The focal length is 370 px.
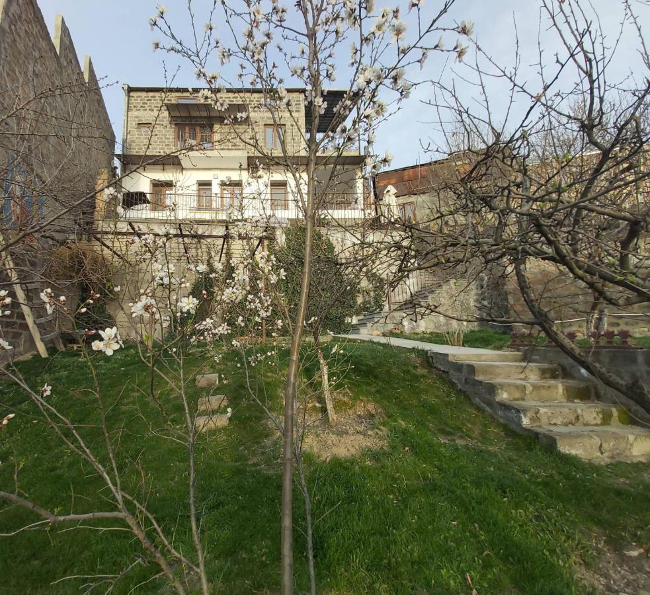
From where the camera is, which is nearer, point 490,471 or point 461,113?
point 461,113

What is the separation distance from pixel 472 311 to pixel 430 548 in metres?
11.6

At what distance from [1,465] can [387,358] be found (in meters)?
5.25

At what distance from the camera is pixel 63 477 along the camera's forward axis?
11.9ft

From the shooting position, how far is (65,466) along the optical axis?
3.86 m

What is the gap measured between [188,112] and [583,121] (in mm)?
20501

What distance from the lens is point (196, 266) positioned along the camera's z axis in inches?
143

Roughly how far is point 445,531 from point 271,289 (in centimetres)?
221

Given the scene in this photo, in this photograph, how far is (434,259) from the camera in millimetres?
2822

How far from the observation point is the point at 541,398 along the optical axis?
187 inches

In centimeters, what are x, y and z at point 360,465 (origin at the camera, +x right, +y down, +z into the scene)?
(34, 165, 359)

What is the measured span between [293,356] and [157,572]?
212 cm

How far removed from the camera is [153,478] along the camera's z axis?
3.51 metres

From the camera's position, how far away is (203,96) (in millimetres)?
2432

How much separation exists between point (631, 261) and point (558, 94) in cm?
136

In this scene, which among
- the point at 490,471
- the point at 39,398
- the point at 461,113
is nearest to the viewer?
the point at 39,398

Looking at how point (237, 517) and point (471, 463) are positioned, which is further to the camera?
point (471, 463)

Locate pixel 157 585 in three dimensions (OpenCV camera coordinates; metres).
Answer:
(-1.09, 1.87, 2.37)

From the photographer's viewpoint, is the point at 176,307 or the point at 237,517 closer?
the point at 176,307

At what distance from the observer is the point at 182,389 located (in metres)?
1.85

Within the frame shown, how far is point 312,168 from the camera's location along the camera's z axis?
167cm

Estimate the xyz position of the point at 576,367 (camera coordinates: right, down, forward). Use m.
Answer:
(3.44, 0.96, 5.01)

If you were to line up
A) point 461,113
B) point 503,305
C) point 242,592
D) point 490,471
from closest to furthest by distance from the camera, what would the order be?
point 242,592, point 461,113, point 490,471, point 503,305
